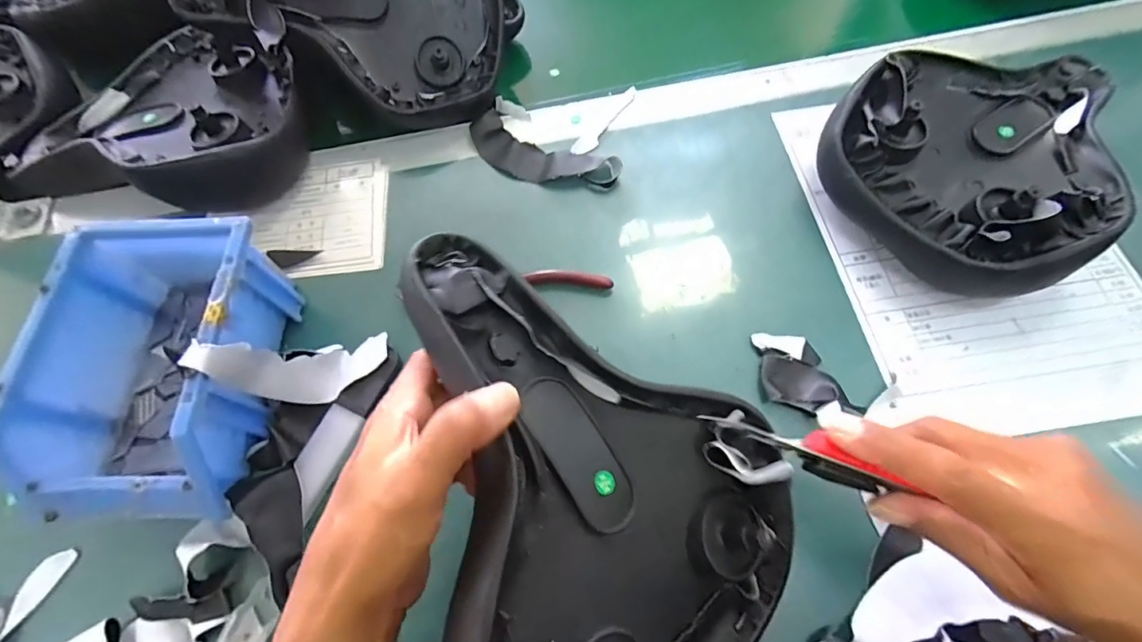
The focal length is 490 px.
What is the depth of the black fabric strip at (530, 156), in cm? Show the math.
Endpoints: (470, 127), (614, 184)
Actual span ~ 13.2 cm
Span in the image = sqrt((614 - 470)**2 + (184 - 127)**2) = 155 px
Distance from the camera = focal length * actual span / span in the image = 490 * 13.2 / 155 = 41.7 cm
